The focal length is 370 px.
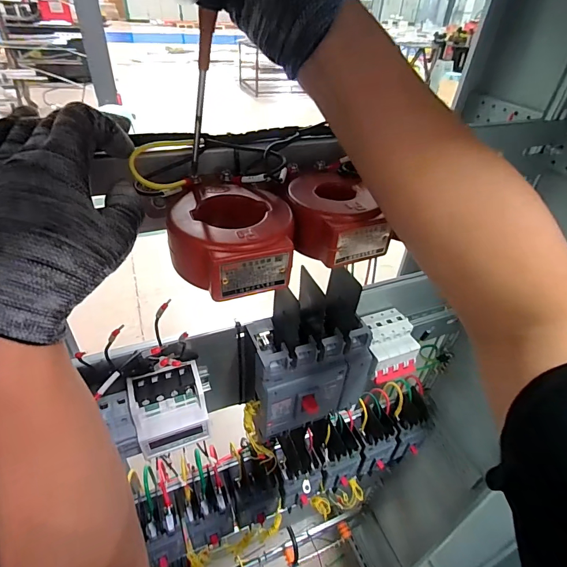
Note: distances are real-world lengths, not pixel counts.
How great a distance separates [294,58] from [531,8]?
475mm

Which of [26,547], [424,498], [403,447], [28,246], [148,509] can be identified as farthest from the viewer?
[424,498]

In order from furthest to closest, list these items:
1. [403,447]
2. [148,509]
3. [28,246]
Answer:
[403,447] → [148,509] → [28,246]

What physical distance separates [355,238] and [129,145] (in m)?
0.173

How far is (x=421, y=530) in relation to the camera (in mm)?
1003

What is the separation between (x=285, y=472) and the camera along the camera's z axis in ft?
2.130

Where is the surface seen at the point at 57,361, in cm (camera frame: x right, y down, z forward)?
(-13.7, 4.7, 22.3)

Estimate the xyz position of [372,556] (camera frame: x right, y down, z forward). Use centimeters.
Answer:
(30.5, 94.1, 126.4)

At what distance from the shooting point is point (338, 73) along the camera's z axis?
214 millimetres

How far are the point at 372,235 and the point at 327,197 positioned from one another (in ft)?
0.151

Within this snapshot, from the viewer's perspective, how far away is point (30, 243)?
0.654 feet

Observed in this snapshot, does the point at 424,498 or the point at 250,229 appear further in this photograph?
the point at 424,498

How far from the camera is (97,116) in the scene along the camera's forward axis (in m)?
0.227

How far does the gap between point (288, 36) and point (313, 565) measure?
151.3cm

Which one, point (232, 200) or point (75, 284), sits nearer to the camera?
point (75, 284)

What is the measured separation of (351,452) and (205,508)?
0.887 ft

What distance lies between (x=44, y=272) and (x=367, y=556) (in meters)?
1.506

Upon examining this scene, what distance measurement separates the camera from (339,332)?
0.438 metres

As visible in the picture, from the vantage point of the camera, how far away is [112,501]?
0.845 ft

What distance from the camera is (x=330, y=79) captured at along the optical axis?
21.9 cm

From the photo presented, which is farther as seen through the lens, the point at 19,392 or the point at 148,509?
the point at 148,509

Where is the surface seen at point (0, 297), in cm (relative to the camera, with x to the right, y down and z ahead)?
(-15.0, 0.7, 19.4)

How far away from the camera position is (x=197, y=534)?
59.7 centimetres
